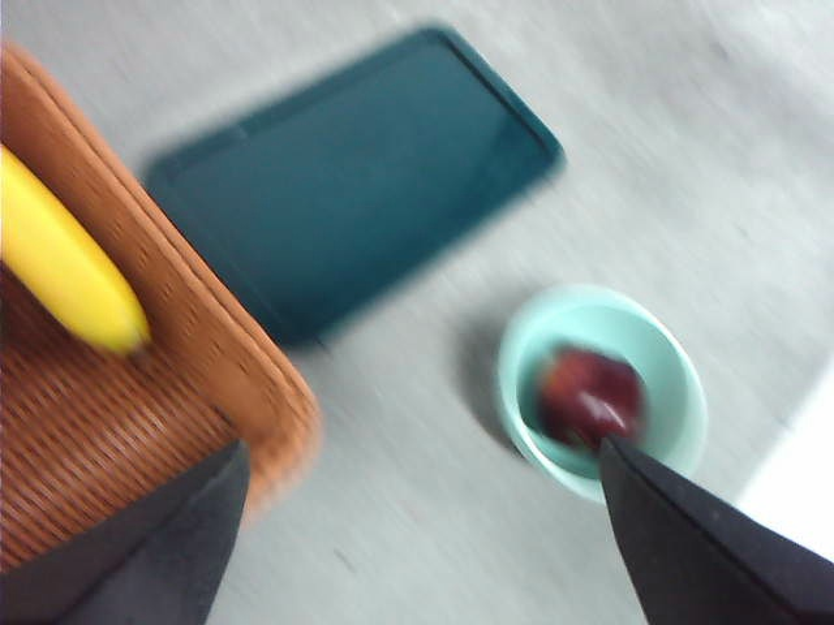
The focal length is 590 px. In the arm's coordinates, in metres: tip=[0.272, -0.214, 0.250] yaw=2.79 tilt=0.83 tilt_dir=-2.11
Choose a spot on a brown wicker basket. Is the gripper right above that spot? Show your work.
Brown wicker basket: at (99, 426)
Spot straight below the gripper: (348, 544)
Offset right in the image ≈ -0.131 m
Offset up in the image ≈ 0.055 m
Image right, in the arm's axes = (cos(yaw), sin(yaw)) = (cos(2.79), sin(2.79)) = (-0.939, 0.344)
Image up, in the arm's axes = (-sin(yaw), cos(yaw)) = (-0.344, -0.939)
Move = offset right · image right + offset up · image up = -0.131 · (-0.939, 0.344) + 0.055 · (-0.344, -0.939) = (0.104, -0.097) m
Goal = tip + move = (0.272, -0.214) + (0.104, -0.097) = (0.376, -0.311) m
Length of the move = √(0.104² + (-0.097)²) = 0.142 m
Lined up (within 0.02 m)? 0.142 ≥ 0.02, so no
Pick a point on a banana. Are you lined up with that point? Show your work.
Banana: at (50, 253)
Spot straight below the gripper: (348, 544)
Offset right in the image ≈ -0.157 m
Offset up in the image ≈ 0.128 m
Image right, in the arm's axes = (cos(yaw), sin(yaw)) = (cos(2.79), sin(2.79)) = (-0.939, 0.344)
Image up, in the arm's axes = (-sin(yaw), cos(yaw)) = (-0.344, -0.939)
Move = offset right · image right + offset up · image up = -0.157 · (-0.939, 0.344) + 0.128 · (-0.344, -0.939) = (0.103, -0.174) m
Goal = tip + move = (0.272, -0.214) + (0.103, -0.174) = (0.375, -0.388) m
Length of the move = √(0.103² + (-0.174)²) = 0.202 m
Lined up (within 0.02 m)? 0.202 ≥ 0.02, so no
